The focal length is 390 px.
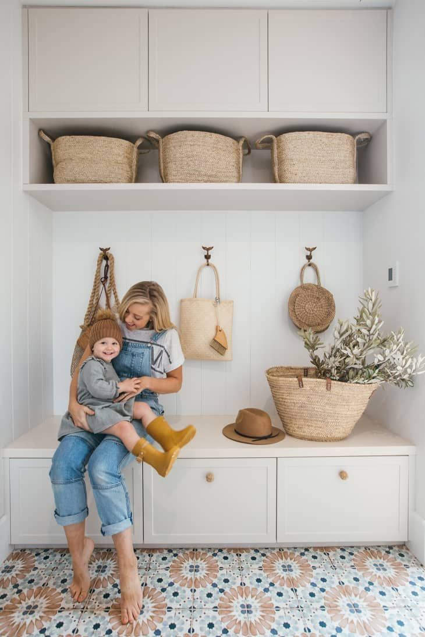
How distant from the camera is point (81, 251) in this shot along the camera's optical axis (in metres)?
2.28

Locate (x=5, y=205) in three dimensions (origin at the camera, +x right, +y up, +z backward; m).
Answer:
(-0.92, 0.50, -1.74)

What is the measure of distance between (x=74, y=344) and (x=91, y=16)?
1.65 metres

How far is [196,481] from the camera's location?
5.68 feet

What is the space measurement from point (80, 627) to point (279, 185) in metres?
1.95

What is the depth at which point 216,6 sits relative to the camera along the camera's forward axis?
73.2 inches

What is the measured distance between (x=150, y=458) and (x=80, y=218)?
4.82 ft

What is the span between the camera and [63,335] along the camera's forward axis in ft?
7.52

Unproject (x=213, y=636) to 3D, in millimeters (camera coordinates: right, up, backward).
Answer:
(5, -1051, -1292)

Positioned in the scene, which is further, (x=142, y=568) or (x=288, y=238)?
(x=288, y=238)

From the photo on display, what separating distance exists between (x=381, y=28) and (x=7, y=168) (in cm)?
188

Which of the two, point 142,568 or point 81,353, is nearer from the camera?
point 142,568

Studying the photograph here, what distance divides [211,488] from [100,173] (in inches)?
61.6

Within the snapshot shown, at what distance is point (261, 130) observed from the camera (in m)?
2.02

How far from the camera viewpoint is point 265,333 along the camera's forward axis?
2.31 metres

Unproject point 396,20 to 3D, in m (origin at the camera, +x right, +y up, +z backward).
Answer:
(0.87, 1.41, -1.85)

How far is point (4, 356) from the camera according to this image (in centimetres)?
173

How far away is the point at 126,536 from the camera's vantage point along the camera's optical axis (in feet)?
4.67

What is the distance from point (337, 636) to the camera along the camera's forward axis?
129cm

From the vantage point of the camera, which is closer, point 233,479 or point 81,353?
point 233,479

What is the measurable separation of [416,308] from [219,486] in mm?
1188
